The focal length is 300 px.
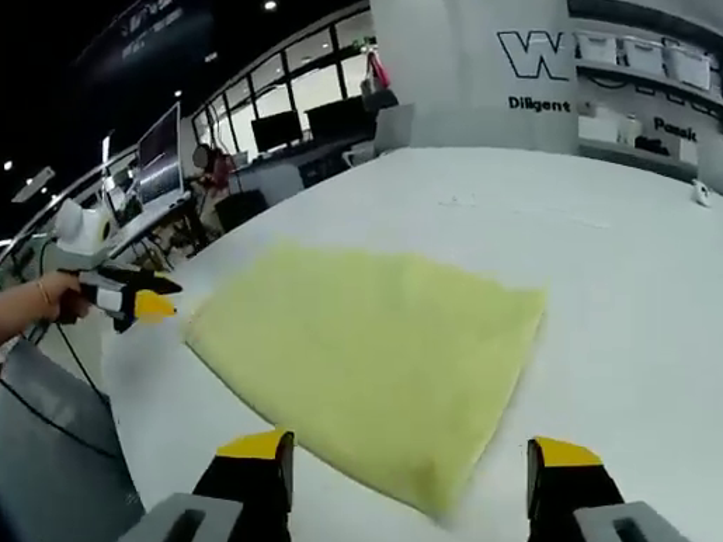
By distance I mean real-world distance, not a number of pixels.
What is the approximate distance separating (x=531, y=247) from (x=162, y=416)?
0.449 metres

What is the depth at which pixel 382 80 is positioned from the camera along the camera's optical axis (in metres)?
2.246

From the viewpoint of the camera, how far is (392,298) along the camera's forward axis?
28.6cm

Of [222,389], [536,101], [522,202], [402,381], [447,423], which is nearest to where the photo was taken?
[447,423]

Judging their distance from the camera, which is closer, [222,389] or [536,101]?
[222,389]

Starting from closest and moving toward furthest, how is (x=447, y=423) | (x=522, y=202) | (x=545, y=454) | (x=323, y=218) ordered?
(x=545, y=454) → (x=447, y=423) → (x=522, y=202) → (x=323, y=218)

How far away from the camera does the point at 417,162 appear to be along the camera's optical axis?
86.3cm

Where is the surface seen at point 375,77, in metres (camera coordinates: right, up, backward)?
(0.058, 1.734, -2.240)

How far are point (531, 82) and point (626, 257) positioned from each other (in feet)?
7.986

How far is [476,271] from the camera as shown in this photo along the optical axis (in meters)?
0.294

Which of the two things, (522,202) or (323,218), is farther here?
(323,218)

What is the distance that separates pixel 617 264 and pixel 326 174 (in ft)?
7.503

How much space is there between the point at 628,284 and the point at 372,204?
453 millimetres

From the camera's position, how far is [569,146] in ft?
6.107

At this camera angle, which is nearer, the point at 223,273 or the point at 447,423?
the point at 447,423

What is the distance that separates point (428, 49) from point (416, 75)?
0.270 metres

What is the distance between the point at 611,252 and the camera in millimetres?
268

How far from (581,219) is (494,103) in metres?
2.340

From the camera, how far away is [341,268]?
35.7cm

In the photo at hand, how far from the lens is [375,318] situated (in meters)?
0.266

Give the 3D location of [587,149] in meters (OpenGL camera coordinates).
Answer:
(1.424, 0.862, -1.403)

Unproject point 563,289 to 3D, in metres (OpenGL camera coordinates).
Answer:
(0.193, -0.014, -0.237)

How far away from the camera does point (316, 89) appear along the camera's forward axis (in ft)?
11.548
